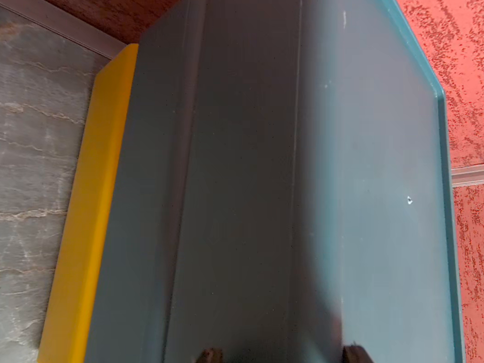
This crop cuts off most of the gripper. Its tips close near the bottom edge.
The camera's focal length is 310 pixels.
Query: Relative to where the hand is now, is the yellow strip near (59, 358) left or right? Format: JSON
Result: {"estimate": "left"}
